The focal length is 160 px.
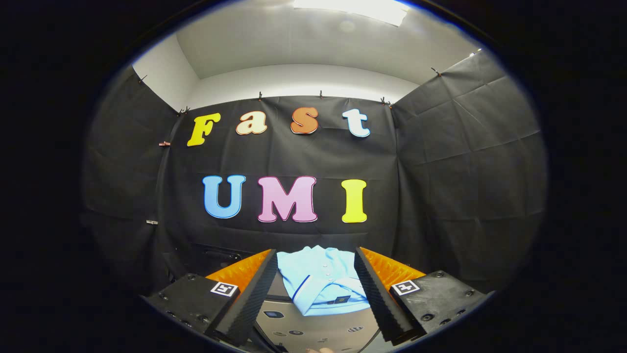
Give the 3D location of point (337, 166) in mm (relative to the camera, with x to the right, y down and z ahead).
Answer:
(130, -125, 1037)

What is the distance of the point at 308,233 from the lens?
916 millimetres

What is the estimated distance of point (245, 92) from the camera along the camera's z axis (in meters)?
1.754

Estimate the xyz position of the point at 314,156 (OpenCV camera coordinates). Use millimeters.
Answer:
(-24, -204, 1041)

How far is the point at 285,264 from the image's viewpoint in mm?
418

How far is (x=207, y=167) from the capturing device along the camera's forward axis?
3.086 ft

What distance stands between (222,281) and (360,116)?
1.333m

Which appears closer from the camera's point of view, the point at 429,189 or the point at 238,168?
the point at 429,189

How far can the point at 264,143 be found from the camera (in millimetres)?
1030

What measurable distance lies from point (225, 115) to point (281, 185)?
0.855m

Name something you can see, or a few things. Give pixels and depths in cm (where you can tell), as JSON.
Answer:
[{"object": "washing machine", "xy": [313, 331]}, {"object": "folded light-blue shirt", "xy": [321, 284], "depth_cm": 30.8}]

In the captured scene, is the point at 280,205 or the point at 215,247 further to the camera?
the point at 280,205

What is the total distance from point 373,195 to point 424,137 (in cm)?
57.4

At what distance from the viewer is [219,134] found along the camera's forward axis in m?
1.016

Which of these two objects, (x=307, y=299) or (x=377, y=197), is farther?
(x=377, y=197)

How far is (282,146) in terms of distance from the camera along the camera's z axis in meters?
1.036

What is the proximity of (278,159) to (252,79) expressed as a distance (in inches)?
78.67

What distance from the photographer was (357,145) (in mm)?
1086
